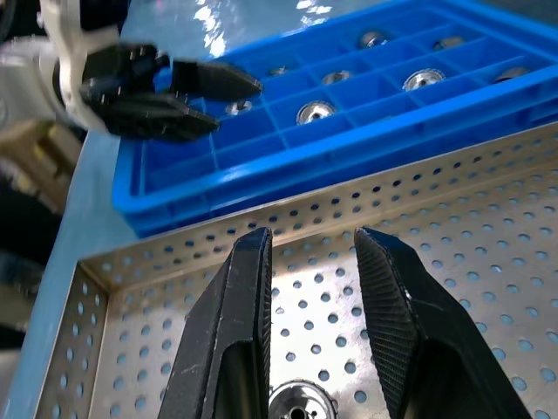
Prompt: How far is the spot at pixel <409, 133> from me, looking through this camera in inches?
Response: 8.7

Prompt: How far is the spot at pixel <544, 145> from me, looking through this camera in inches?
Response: 9.0

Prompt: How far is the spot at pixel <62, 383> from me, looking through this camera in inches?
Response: 7.0

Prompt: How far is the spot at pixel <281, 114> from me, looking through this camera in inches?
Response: 11.7

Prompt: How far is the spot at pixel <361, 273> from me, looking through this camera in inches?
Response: 3.8

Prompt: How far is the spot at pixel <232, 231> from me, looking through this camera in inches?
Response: 8.8

